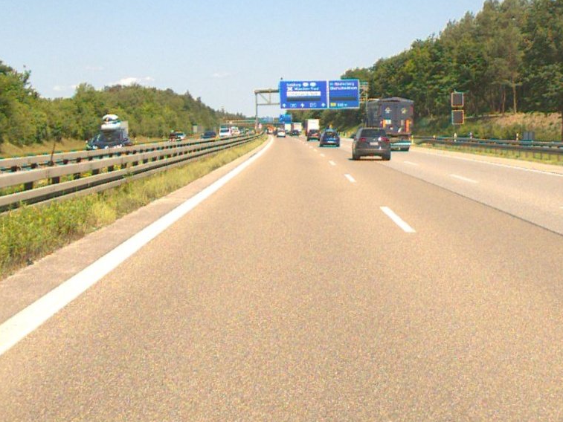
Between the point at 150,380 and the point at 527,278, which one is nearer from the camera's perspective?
the point at 150,380

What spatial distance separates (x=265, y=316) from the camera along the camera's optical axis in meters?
9.86

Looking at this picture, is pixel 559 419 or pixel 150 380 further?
pixel 150 380

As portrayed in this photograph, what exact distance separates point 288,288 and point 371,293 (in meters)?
0.81

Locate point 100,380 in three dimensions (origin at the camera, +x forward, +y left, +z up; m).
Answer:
(7.38, 1.09, -0.97)

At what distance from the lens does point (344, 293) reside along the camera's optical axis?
11.2 meters

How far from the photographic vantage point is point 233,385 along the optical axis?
715 centimetres

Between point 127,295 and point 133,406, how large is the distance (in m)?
4.36

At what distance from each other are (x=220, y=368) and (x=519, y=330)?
2.72 m

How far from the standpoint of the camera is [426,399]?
6753 mm

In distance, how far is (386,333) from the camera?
29.6 feet

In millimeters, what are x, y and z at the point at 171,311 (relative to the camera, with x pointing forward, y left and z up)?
(10004, 901, -787)

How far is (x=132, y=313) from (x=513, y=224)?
409 inches

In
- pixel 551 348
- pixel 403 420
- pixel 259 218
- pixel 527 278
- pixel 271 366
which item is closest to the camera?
pixel 403 420

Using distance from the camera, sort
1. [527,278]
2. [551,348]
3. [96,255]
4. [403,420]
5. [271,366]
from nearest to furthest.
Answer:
[403,420], [271,366], [551,348], [527,278], [96,255]

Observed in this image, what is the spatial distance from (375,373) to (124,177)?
18.1 meters

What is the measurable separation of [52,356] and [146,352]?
62cm

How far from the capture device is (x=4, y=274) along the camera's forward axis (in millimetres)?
12353

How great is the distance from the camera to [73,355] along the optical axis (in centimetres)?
814

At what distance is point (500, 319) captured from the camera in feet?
31.7

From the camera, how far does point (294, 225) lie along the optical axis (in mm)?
18972

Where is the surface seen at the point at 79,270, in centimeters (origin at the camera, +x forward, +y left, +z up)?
(1283, 212, -59)
